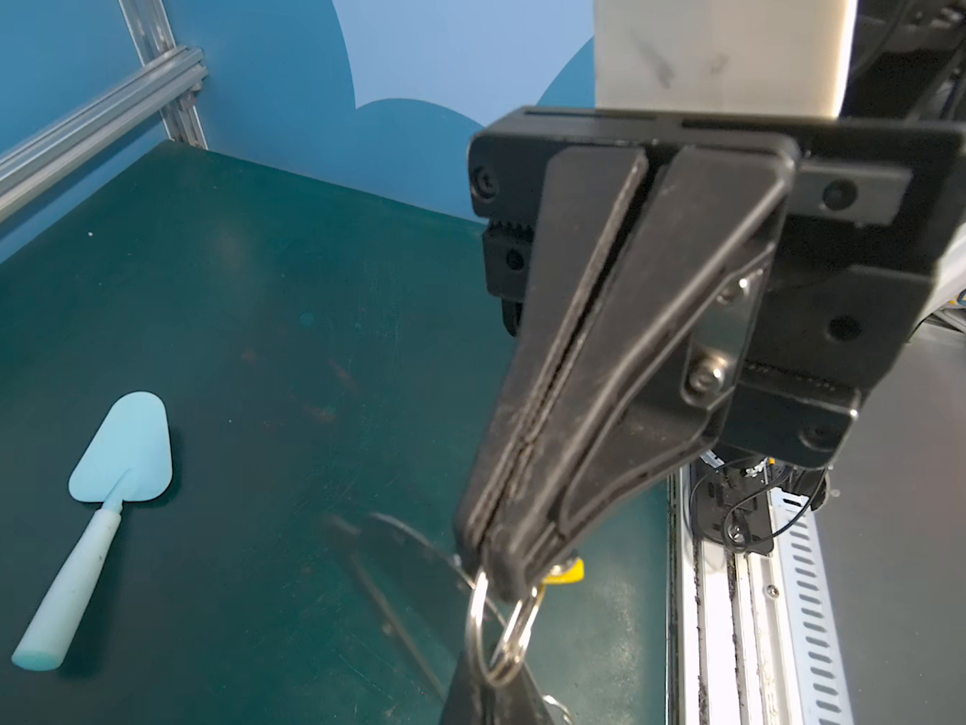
**The light blue toy shovel at <124, 467> closer than 30 in to the fingertips? Yes or no?**
Yes

